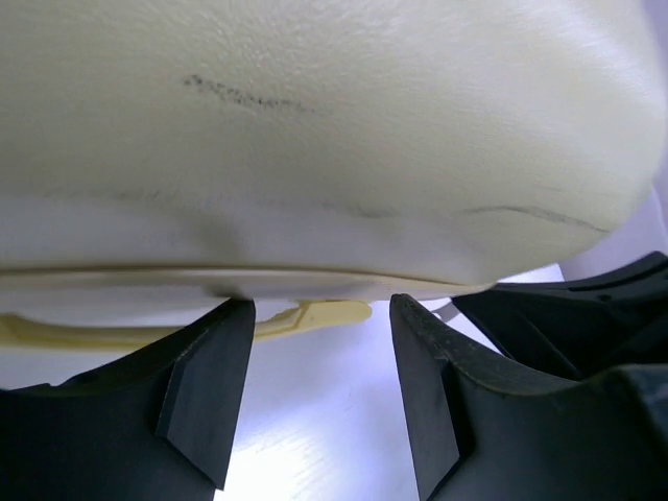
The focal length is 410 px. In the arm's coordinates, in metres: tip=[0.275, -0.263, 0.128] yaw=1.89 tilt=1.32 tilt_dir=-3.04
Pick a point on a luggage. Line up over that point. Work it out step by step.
Luggage: at (313, 136)
Where the gripper would land: (319, 301)
Offset right in the picture: about -0.050 m
Offset up in the picture: about 0.012 m
Picture right, in the arm's axes = (cos(yaw), sin(yaw)) = (cos(1.89), sin(1.89)) = (-0.314, 0.949)
Picture up, in the arm's axes = (-sin(yaw), cos(yaw)) = (-0.949, -0.314)
Move = offset right * picture right + offset up * picture up = -0.050 * (-0.314, 0.949) + 0.012 * (-0.949, -0.314) = (0.004, -0.051) m
Goal = tip + move = (0.275, -0.263) + (0.004, -0.051) = (0.279, -0.314) m
Length of the move = sqrt(0.004^2 + (-0.051)^2) = 0.051 m
Lined up to begin with (within 0.02 m)? 0.051 >= 0.02, so no
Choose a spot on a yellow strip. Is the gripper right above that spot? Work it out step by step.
Yellow strip: at (313, 313)
Where the gripper would land: (319, 301)
Offset right in the picture: about 0.028 m
Offset up in the picture: about 0.005 m, after correcting for the viewing angle (in raw pixels, the point is below the landing spot)
Picture right, in the arm's axes = (cos(yaw), sin(yaw)) = (cos(1.89), sin(1.89)) = (-0.314, 0.949)
Picture up, in the arm's axes = (-sin(yaw), cos(yaw)) = (-0.949, -0.314)
Move = offset right * picture right + offset up * picture up = 0.028 * (-0.314, 0.949) + 0.005 * (-0.949, -0.314) = (-0.014, 0.025) m
Goal = tip + move = (0.275, -0.263) + (-0.014, 0.025) = (0.261, -0.238) m
Length of the move = sqrt((-0.014)^2 + 0.025^2) = 0.029 m
Lined up (within 0.02 m)? 0.029 >= 0.02, so no
